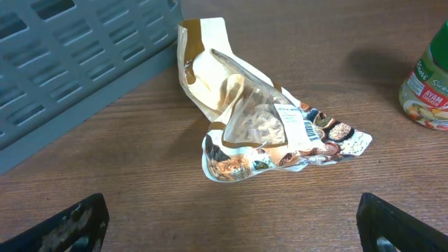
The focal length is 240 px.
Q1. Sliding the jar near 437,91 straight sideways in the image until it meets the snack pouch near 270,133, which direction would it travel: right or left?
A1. left

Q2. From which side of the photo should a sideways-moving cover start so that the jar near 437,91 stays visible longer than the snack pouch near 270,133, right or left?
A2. left

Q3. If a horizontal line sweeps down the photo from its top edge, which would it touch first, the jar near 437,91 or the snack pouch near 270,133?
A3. the jar

